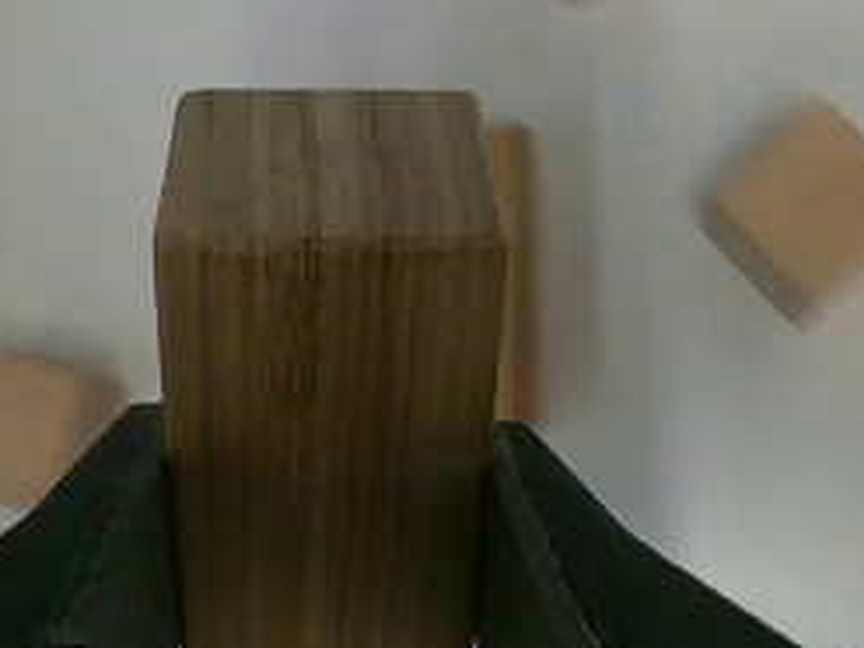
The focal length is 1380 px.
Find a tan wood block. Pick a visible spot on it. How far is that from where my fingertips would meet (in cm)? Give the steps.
Where the fingertips would meet: at (324, 469), depth ≈ 14.9 cm
Tan wood block: at (330, 236), depth ≈ 11.4 cm
Forward = object depth - fingertip depth = 11.4 - 14.9 = -3.5 cm
Right of the fingertips ≈ 0.1 cm
Down from the fingertips ≈ -2.4 cm
Distance = sqrt(forward^2 + right^2 + down^2) = sqrt((-3.5)^2 + 0.1^2 + (-2.4)^2) = 4.2 cm
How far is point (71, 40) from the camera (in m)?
0.328
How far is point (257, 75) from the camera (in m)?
0.318
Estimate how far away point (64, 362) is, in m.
0.313
